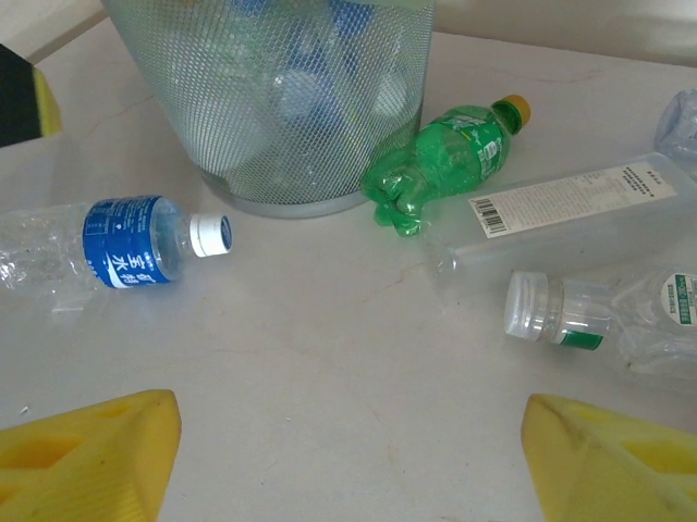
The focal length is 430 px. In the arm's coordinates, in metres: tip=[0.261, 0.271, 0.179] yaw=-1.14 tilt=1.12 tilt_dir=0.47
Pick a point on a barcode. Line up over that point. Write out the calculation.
Barcode: at (491, 216)
Going straight down, the gripper lands at: (372, 511)
Error right in the image ≈ 0.077 m
Error up in the image ≈ 0.152 m
Image right, in the arm's axes = (cos(yaw), sin(yaw)) = (cos(-1.14), sin(-1.14)) = (0.418, -0.909)
Image up, in the arm's axes = (-sin(yaw), cos(yaw)) = (0.909, 0.418)
Move = error right * image right + error up * image up = 0.077 * (0.418, -0.909) + 0.152 * (0.909, 0.418) = (0.170, -0.006) m
Target = tip + move = (0.261, 0.271) + (0.170, -0.006) = (0.431, 0.265) m
Length of the move = sqrt(0.170^2 + (-0.006)^2) = 0.170 m
Lined up already (within 0.02 m)? 0.170 >= 0.02, so no
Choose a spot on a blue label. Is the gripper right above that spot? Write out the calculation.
Blue label: at (120, 241)
Going straight down, the gripper lands at: (372, 511)
Error right in the image ≈ -0.159 m
Error up in the image ≈ 0.145 m
Image right, in the arm's axes = (cos(yaw), sin(yaw)) = (cos(-1.14), sin(-1.14)) = (0.418, -0.909)
Image up, in the arm's axes = (-sin(yaw), cos(yaw)) = (0.909, 0.418)
Move = error right * image right + error up * image up = -0.159 * (0.418, -0.909) + 0.145 * (0.909, 0.418) = (0.065, 0.205) m
Target = tip + move = (0.261, 0.271) + (0.065, 0.205) = (0.326, 0.476) m
Length of the move = sqrt(0.065^2 + 0.205^2) = 0.215 m
Lined up (within 0.02 m)? 0.215 >= 0.02, so no
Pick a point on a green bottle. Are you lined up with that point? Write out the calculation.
Green bottle: at (447, 158)
Going straight down, the gripper lands at: (372, 511)
Error right in the image ≈ 0.059 m
Error up in the image ≈ 0.212 m
Image right, in the arm's axes = (cos(yaw), sin(yaw)) = (cos(-1.14), sin(-1.14)) = (0.418, -0.909)
Image up, in the arm's axes = (-sin(yaw), cos(yaw)) = (0.909, 0.418)
Move = error right * image right + error up * image up = 0.059 * (0.418, -0.909) + 0.212 * (0.909, 0.418) = (0.217, 0.035) m
Target = tip + move = (0.261, 0.271) + (0.217, 0.035) = (0.478, 0.306) m
Length of the move = sqrt(0.217^2 + 0.035^2) = 0.220 m
Lined up (within 0.02 m)? 0.220 >= 0.02, so no
